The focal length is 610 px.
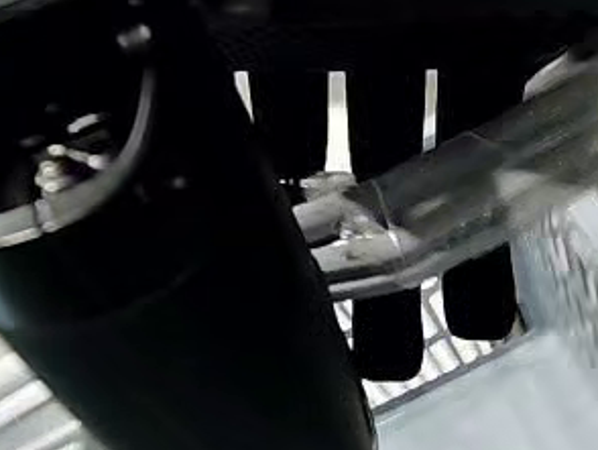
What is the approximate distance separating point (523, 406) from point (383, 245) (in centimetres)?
32.1

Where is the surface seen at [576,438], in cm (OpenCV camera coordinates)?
(16.5, 12.7, 35.1)

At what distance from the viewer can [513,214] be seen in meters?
0.104

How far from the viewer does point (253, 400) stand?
6.3cm

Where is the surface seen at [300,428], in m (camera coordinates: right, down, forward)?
(0.000, 0.023, 0.068)

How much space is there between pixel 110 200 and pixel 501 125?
0.067 metres

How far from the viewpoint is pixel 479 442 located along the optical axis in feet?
1.246

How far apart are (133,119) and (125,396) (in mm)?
26

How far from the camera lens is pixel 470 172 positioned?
10.1 centimetres

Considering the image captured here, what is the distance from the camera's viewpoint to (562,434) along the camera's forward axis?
1.169 ft

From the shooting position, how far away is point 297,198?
0.355 feet

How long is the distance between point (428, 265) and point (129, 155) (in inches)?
2.68

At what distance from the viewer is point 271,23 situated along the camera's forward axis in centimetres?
6.9

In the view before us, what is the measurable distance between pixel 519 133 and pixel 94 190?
0.228 ft

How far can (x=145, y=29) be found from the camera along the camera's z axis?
5.4 centimetres

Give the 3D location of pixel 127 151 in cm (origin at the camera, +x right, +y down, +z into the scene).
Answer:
(-1.5, -0.6, 5.4)

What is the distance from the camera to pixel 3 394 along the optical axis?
0.136 metres

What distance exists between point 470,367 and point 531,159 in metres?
0.339
